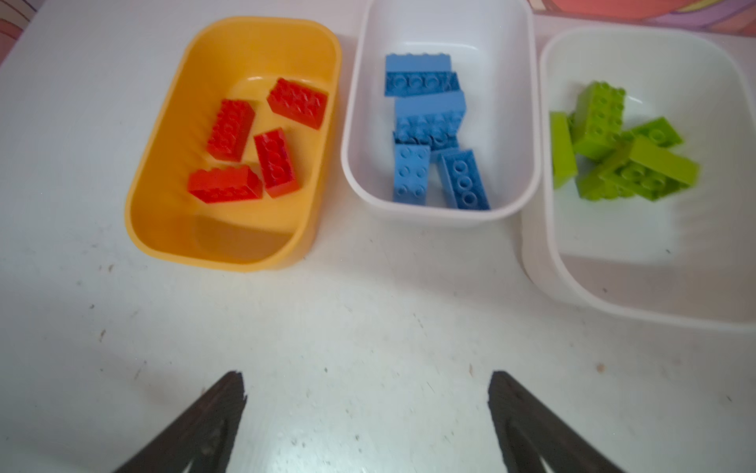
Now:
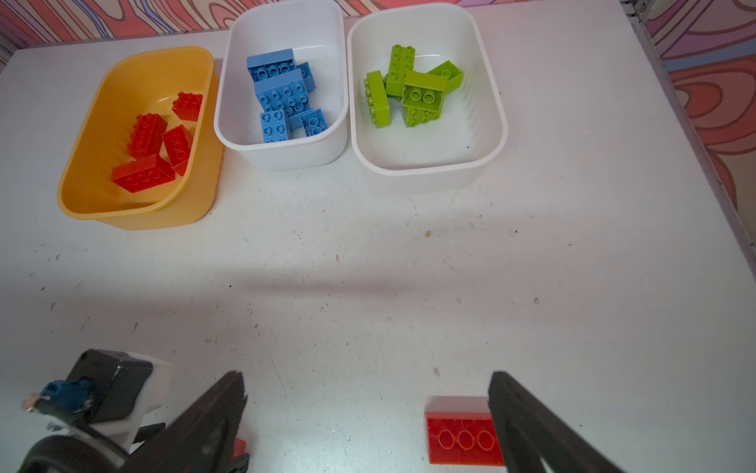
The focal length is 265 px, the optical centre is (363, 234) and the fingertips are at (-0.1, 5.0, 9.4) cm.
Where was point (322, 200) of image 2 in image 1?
[454, 278]
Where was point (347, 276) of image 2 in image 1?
[483, 400]
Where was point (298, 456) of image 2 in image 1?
out of view
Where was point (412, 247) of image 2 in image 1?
[576, 381]
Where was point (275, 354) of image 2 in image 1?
out of view
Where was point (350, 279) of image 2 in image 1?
[486, 405]
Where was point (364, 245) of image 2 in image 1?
[509, 360]
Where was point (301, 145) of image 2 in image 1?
[459, 219]
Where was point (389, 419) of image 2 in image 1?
out of view
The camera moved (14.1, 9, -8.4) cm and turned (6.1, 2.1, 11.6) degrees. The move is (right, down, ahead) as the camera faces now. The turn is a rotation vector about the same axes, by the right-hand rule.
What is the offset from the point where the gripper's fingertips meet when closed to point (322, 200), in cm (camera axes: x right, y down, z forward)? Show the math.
Same point in image 1: (454, 278)
Lens distortion: small
Corrected for the turn = (454, 278) rotated by (-6.1, -2.1, -11.6) degrees = (455, 288)
Disparity in x = 455 - 322 = 133 px
Pixels from centre = 455 - 363 = 92 px
Depth = (focal length × move right - pixels from centre × move ahead) / disparity = (265 × 14.1 - 92 × (-8.4)) / 133 = (3736.5 - (-772.8)) / 133 = 4509.3 / 133 = 33.9 cm
Right of the camera ≈ -5.2 cm
Down from the camera ≈ -4.0 cm
From the fingertips = (right, down, depth) - fingertips = (-5.2, -4.0, 33.9) - (-0.1, 5.0, 9.4) = (-5.1, -9.0, 24.5) cm
Between the fingers? no
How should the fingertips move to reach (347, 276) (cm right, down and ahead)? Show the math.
Same point in image 1: (483, 400)
Lens distortion: small
Corrected for the turn = (483, 400) rotated by (-6.1, -2.1, -11.6) degrees = (515, 409)
Disparity in x = 515 - 347 = 168 px
Pixels from centre = 515 - 363 = 152 px
Depth = (focal length × move right - pixels from centre × move ahead) / disparity = (265 × 14.1 - 152 × (-8.4)) / 168 = (3736.5 - (-1276.8)) / 168 = 5013.3 / 168 = 29.8 cm
Right of the camera ≈ -1.8 cm
Down from the camera ≈ 4.4 cm
From the fingertips = (right, down, depth) - fingertips = (-1.8, 4.4, 29.8) - (-0.1, 5.0, 9.4) = (-1.7, -0.6, 20.4) cm
Between the fingers? no
